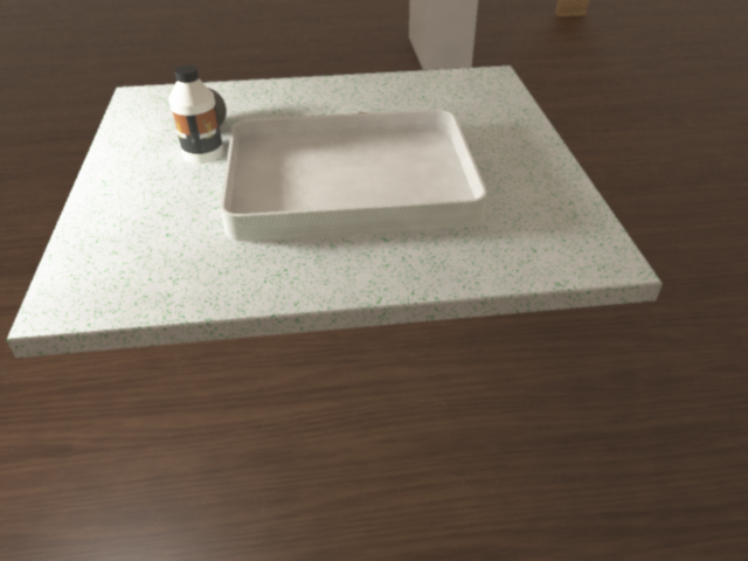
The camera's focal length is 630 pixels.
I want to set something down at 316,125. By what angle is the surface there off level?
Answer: roughly 90 deg
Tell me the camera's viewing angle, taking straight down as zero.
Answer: roughly 49 deg
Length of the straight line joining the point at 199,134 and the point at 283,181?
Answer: roughly 14.0 centimeters
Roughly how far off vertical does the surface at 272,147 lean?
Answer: roughly 90 deg
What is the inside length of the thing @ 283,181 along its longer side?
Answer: roughly 32.3 centimeters
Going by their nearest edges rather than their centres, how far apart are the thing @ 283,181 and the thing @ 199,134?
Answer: roughly 1.8 centimeters
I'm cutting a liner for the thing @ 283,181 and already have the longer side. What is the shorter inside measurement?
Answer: roughly 24.1 centimeters
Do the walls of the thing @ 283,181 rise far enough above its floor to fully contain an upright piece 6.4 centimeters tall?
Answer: nope
